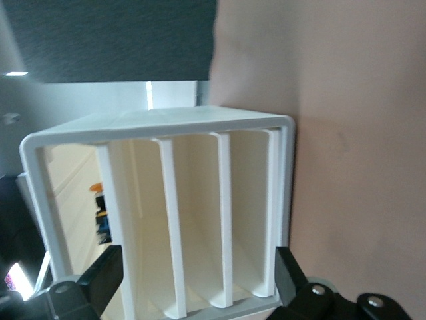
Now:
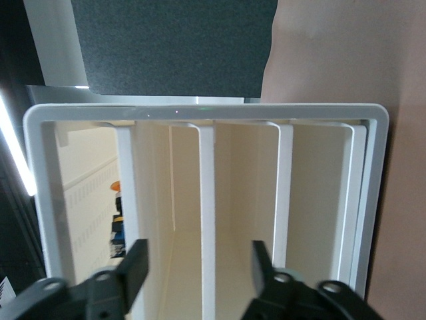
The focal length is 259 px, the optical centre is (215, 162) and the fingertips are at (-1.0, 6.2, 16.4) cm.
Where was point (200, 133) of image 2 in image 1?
[161, 145]
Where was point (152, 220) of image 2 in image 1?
[127, 210]
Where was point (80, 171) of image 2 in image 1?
[63, 176]
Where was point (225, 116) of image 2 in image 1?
[179, 132]
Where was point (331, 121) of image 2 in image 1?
[256, 128]
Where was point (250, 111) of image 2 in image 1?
[197, 126]
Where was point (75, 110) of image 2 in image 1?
[63, 136]
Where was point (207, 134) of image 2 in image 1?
[167, 145]
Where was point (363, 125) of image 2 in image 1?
[278, 130]
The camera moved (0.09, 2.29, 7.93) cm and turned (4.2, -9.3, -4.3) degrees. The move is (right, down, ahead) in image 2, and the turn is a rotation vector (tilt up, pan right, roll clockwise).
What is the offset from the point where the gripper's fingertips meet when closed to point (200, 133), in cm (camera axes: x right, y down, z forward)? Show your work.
In image 1: (161, 145)
Lens distortion: small
Corrected for the turn = (161, 145) rotated by (-4.2, 9.3, 4.3) degrees = (205, 162)
Parallax in y = 162 - 133 = 29 px
Pixels from centre = 162 - 162 = 0 px
Depth = (focal length * move down - pixels from centre * move ahead) / parallax = (259 * 2.29 - 0 * 7.93) / 29 = (593.11 - 0) / 29 = 593.11 / 29 = 20.5 cm
Right of the camera = (x - centre x) * depth / focal length = (200 - 215) * 20.5 / 259 = -1.2 cm
Down from the camera = (y - centre y) * depth / focal length = (133 - 162) * 20.5 / 259 = -2.3 cm
Offset = (right, down, depth) - fingertips = (-1.2, -2.3, 20.5) - (-1.0, 6.2, 16.4) = (-0.2, -8.5, 4.1) cm
If I closed now, would that point be between the fingertips? no
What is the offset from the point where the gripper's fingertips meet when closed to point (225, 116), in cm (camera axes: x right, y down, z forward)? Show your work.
In image 1: (179, 132)
Lens distortion: small
Corrected for the turn = (179, 132) rotated by (-4.2, 9.3, 4.3) degrees = (223, 150)
Parallax in y = 150 - 116 = 34 px
Pixels from centre = 150 - 162 = -12 px
Depth = (focal length * move down - pixels from centre * move ahead) / parallax = (259 * 2.29 - (-12) * 7.93) / 34 = (593.11 - (-95.16)) / 34 = 688.27 / 34 = 20.2 cm
Right of the camera = (x - centre x) * depth / focal length = (225 - 215) * 20.2 / 259 = 0.8 cm
Down from the camera = (y - centre y) * depth / focal length = (116 - 162) * 20.2 / 259 = -3.6 cm
Offset = (right, down, depth) - fingertips = (0.8, -3.6, 20.2) - (-1.0, 6.2, 16.4) = (1.8, -9.8, 3.8) cm
If I closed now, would that point be between the fingertips? no
